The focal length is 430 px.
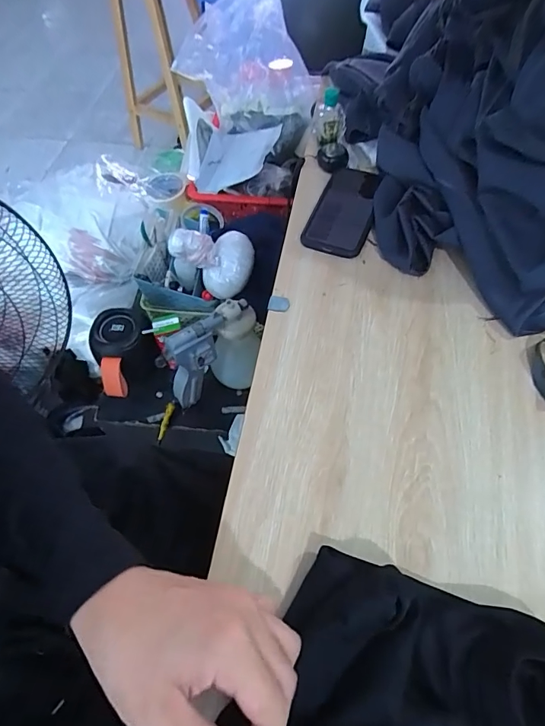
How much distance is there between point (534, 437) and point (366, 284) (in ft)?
0.78

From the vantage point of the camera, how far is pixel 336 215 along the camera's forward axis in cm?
56.8

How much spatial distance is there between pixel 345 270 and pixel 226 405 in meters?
0.40

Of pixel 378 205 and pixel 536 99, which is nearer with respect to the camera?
pixel 536 99

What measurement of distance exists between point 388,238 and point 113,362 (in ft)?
1.66

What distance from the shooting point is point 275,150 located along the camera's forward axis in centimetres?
104.8

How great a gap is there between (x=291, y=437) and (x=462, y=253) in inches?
12.04

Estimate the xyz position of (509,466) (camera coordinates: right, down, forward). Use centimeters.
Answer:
(21.6, 9.5, 39.4)

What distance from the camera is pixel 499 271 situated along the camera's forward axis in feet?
1.60

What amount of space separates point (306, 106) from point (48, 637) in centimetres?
108.9

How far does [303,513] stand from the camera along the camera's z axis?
1.253 feet

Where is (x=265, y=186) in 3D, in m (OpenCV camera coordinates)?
(-0.015, -0.372, 0.911)

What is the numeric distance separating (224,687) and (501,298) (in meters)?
0.45

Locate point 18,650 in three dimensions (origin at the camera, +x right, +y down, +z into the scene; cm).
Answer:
(-20.6, 23.3, 35.0)

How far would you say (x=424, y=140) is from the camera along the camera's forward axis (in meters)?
0.55

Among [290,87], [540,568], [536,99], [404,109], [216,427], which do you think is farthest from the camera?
[290,87]

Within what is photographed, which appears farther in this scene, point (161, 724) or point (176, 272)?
point (176, 272)

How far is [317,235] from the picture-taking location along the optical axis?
0.54m

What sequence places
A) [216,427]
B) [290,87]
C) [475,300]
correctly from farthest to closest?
1. [290,87]
2. [216,427]
3. [475,300]

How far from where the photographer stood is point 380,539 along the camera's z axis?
36.6 cm

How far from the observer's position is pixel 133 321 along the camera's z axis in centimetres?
79.0

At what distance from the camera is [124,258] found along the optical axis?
4.086ft

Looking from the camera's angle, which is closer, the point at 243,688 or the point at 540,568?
the point at 243,688
